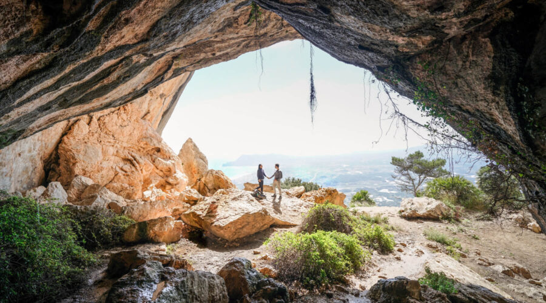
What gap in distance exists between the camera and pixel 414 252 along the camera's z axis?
283 inches

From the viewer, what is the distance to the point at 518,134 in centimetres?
361

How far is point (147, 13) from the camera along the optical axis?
13.4ft

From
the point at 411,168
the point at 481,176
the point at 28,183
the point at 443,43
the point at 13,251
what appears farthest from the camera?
the point at 411,168

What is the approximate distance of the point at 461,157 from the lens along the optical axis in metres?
5.07

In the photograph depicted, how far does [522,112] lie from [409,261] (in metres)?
5.49

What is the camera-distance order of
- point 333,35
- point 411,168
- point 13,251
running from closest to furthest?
1. point 13,251
2. point 333,35
3. point 411,168

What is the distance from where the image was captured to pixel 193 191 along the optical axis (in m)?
11.1

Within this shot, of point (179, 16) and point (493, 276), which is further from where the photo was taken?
point (493, 276)

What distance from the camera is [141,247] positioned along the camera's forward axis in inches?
259

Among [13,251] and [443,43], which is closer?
[13,251]

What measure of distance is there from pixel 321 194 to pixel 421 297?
10.3 meters

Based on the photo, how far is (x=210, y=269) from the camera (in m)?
5.86

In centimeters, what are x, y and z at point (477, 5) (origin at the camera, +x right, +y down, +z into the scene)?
(340, -244, 314)

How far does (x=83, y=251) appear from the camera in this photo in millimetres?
4805

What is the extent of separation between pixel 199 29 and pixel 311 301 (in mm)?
7742

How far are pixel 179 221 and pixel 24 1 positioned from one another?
24.1ft

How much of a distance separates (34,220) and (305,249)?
20.2 ft

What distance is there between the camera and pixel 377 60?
17.5 feet

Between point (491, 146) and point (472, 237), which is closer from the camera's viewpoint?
point (491, 146)

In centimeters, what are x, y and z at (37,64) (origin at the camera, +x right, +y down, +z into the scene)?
(-468, -173, 376)

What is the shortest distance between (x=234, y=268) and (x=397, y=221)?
11.0 metres

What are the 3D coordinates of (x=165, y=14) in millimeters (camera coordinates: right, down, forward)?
(-2409, -3078, 4246)
